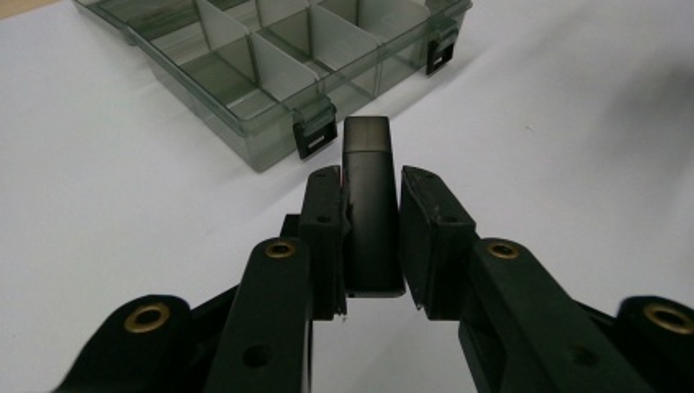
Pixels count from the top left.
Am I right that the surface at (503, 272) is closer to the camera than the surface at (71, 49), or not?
Yes
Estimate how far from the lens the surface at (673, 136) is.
22.6 cm
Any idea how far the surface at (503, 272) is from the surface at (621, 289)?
14.5 cm
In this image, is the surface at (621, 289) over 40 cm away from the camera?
No
